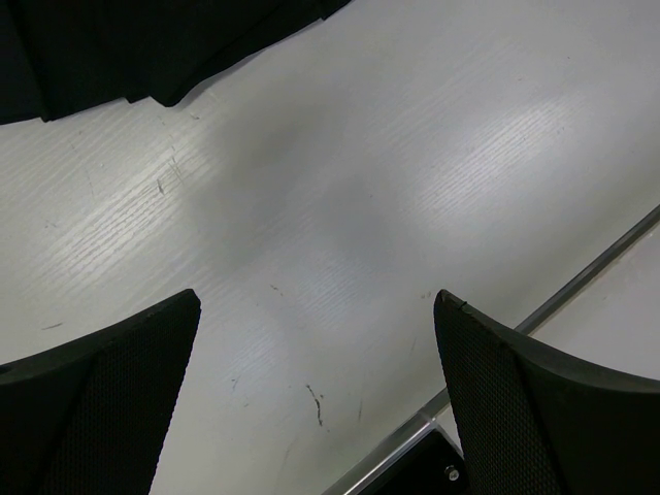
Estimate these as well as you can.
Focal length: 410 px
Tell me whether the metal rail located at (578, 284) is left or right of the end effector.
right
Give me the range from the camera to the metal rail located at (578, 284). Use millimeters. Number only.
357
